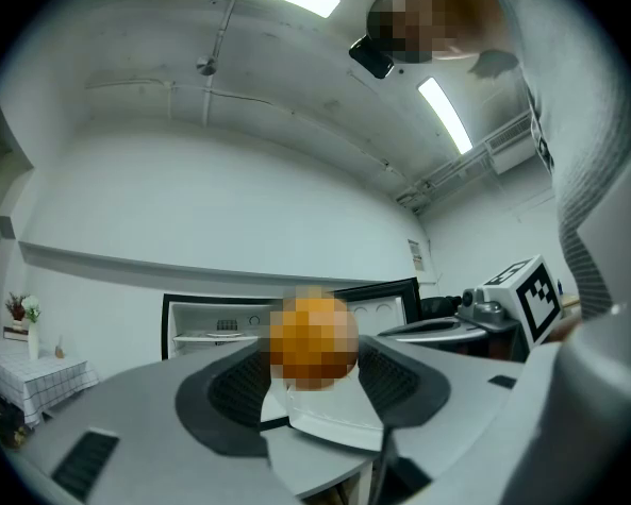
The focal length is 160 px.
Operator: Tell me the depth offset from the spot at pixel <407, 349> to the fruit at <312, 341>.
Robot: 2.4 cm farther.
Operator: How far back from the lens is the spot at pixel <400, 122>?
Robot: That's 156.2 cm.
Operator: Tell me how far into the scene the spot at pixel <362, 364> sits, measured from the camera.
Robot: Approximately 9.8 cm.
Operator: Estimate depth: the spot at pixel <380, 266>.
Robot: That's 179.3 cm.
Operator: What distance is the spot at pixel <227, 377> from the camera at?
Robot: Depth: 6.0 cm.
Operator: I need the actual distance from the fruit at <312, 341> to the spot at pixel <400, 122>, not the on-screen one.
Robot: About 247.2 cm apart.
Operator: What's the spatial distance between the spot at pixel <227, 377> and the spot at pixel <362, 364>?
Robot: My estimate is 8.8 cm.
